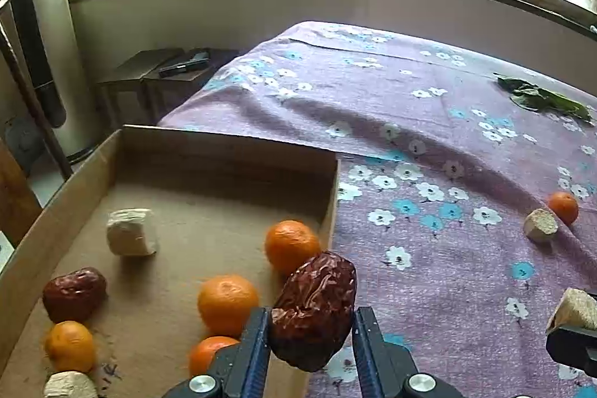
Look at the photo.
Which one is closer to the lens, the wrinkled red date at (311, 315) or the chunk at (131, 230), in this image? Answer: The wrinkled red date
how wide the wrinkled red date at (311, 315) is? Answer: 0.026 m
Estimate the camera's range to the cardboard tray. Answer: 0.275 m
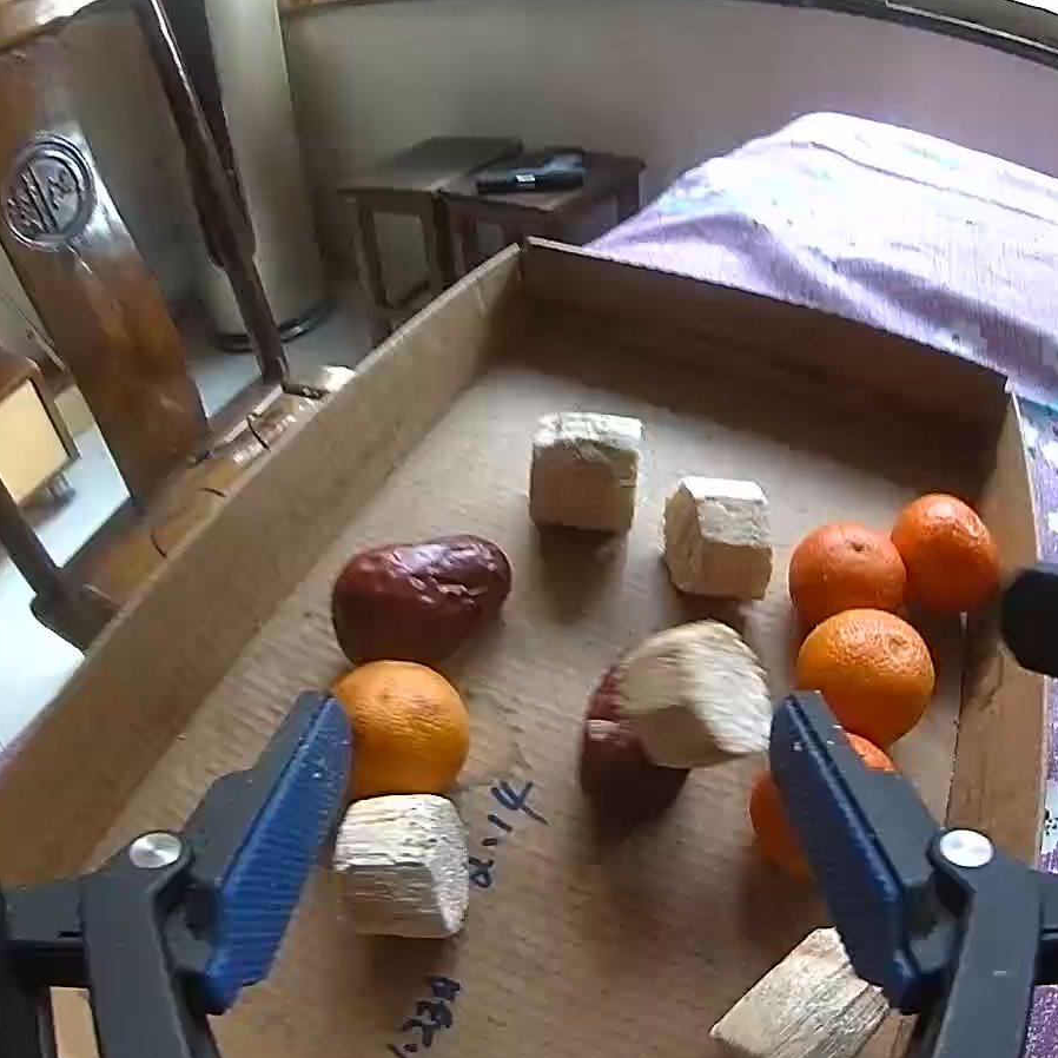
Which one is closer to the lens, the orange at (946, 547) or the pale block at (795, 1031), in this image? Answer: The pale block
how wide the chunk at (586, 456) is? Answer: 0.029 m
Estimate the camera's range to the chunk at (586, 456). Answer: 0.195 m
